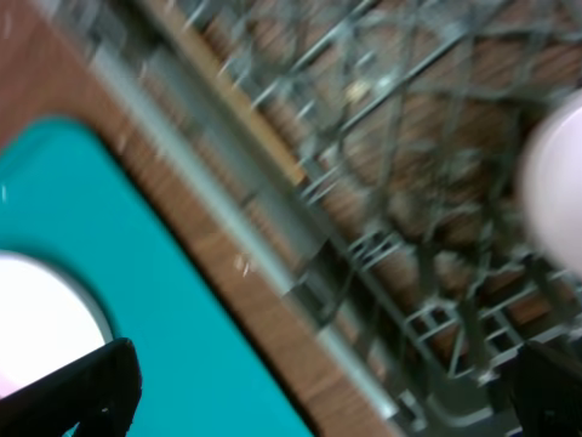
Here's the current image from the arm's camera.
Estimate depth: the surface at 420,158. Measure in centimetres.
about 26.6 centimetres
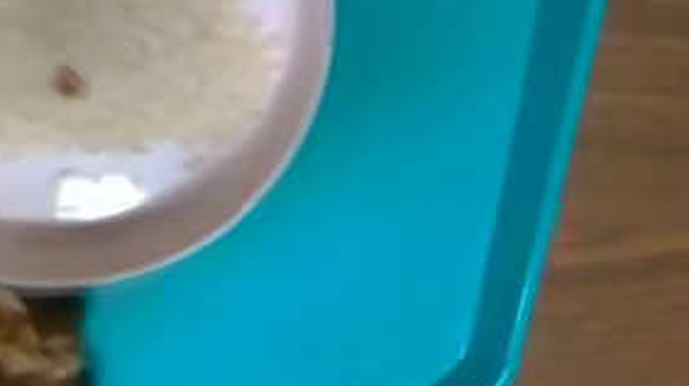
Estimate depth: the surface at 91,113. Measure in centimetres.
about 25.3 centimetres
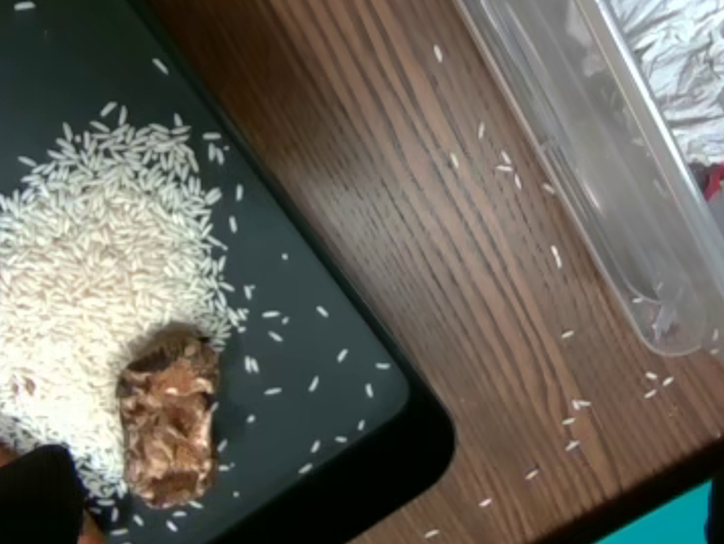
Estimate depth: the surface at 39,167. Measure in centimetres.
about 23.7 centimetres
